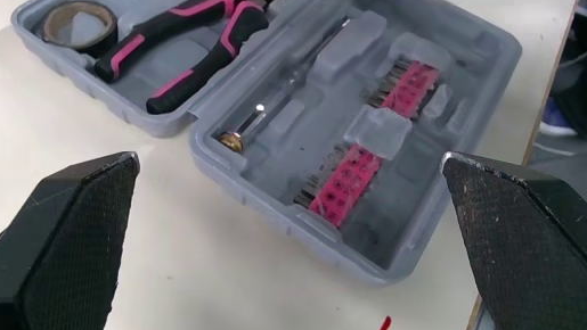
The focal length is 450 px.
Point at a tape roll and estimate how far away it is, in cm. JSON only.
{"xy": [81, 25], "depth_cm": 26.3}
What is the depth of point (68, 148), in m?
0.223
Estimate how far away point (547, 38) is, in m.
0.326
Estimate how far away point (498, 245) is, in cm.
8.2
